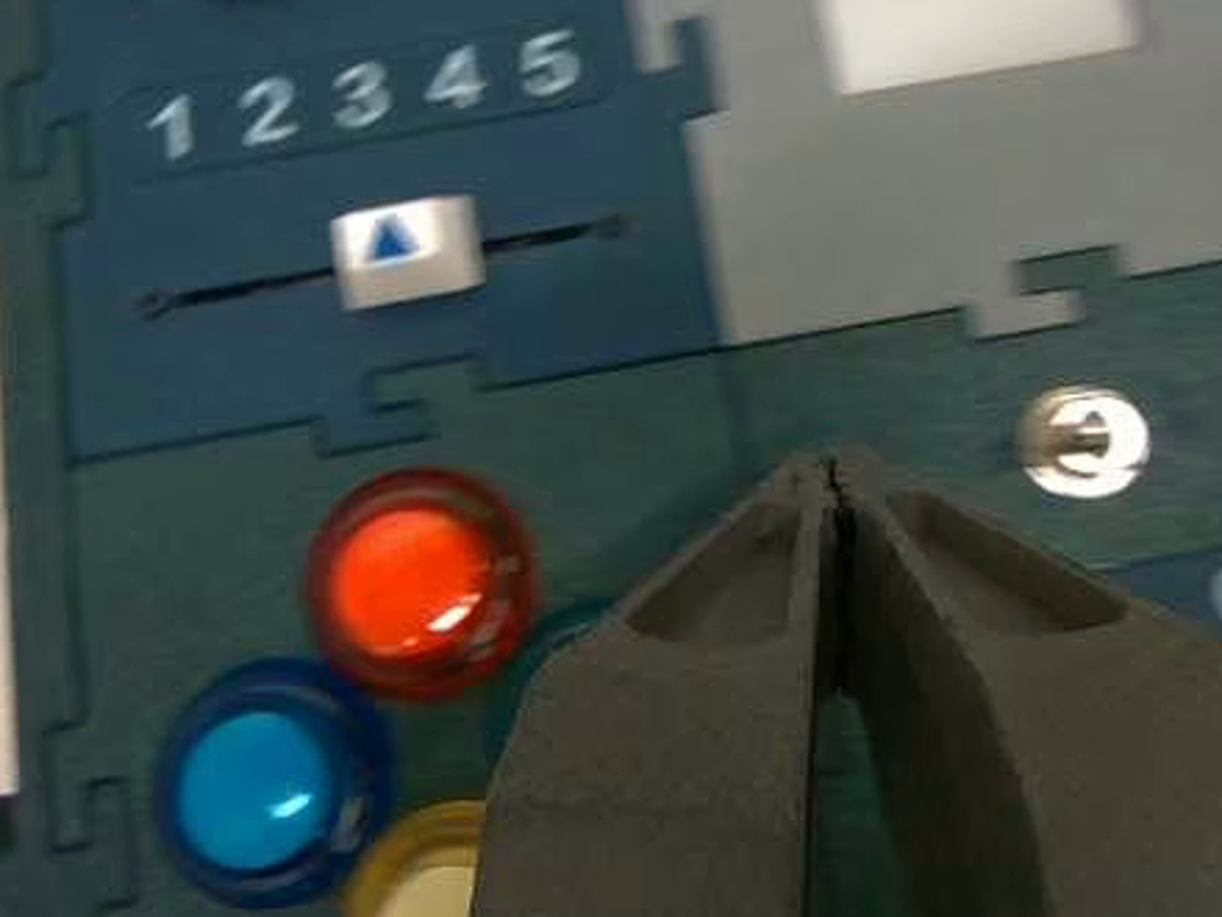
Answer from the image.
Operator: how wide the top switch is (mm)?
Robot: 20 mm
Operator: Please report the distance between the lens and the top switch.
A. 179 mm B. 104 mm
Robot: A
